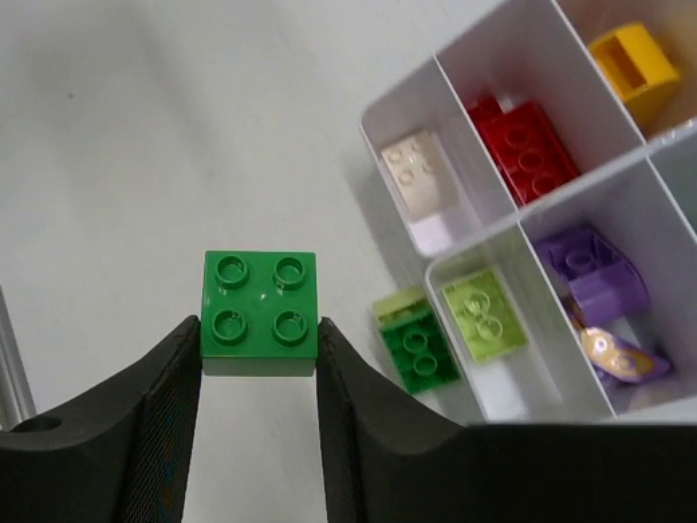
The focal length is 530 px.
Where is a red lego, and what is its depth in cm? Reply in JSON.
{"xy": [530, 156], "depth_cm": 29.1}
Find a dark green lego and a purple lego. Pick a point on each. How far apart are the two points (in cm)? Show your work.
Dark green lego: at (410, 331), depth ≈ 29.1 cm
Purple lego: at (607, 290), depth ≈ 26.0 cm
Offset in the image plane ≈ 9.5 cm
Depth offset = 29.1 − 26.0 = 3.1 cm
Distance = √(offset in the image plane² + depth offset²) = √(9.5² + 3.1²) = 10.0 cm
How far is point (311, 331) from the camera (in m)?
0.138
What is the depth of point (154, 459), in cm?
8.9
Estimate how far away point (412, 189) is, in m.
0.330
